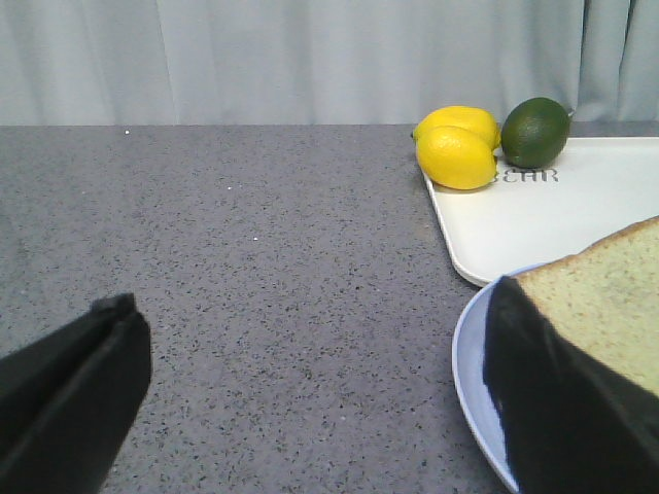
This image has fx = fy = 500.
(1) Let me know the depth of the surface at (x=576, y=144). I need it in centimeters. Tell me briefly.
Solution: Roughly 59.4 cm from the viewpoint.
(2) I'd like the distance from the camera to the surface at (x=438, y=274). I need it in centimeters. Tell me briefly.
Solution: Approximately 39.9 cm.
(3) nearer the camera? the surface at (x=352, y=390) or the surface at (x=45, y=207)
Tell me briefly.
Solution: The surface at (x=352, y=390), by the look of it.
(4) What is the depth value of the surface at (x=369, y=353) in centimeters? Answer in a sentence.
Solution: It's 32.9 cm away.
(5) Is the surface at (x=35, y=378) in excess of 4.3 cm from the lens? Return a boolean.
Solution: true
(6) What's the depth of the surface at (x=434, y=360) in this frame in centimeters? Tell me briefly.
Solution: About 32.3 cm.
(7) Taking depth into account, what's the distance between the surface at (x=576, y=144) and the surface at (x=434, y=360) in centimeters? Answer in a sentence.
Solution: I get 39.3 cm.
